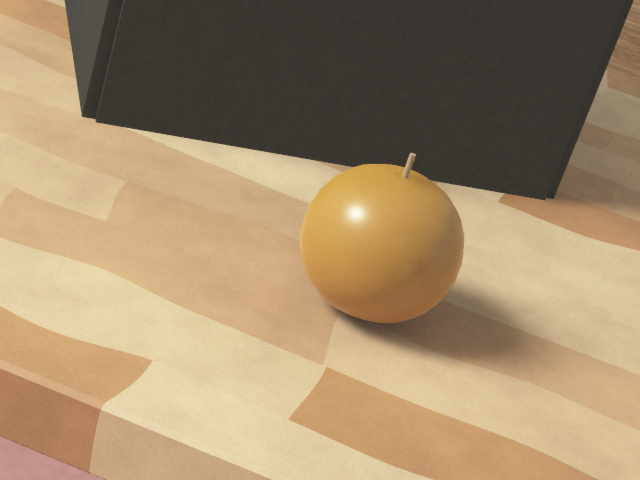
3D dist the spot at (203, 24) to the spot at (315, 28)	2.1in
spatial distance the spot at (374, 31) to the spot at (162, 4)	4.0in
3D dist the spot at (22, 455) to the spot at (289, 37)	53.5in
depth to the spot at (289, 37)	26.6in
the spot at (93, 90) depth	26.5in
